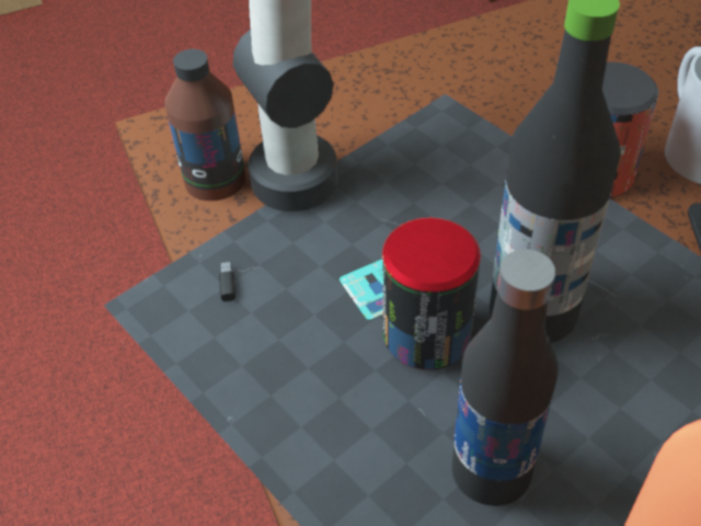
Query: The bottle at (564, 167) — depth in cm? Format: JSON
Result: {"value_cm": 59.0}
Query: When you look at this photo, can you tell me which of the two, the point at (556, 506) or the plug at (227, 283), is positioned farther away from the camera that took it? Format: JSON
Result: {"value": "plug at (227, 283)"}
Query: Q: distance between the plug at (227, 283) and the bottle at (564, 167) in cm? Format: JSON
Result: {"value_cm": 32.4}
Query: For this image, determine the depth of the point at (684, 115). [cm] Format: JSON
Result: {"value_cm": 82.7}
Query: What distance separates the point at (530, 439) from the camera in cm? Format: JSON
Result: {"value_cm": 57.8}
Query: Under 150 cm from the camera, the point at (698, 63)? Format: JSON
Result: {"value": true}
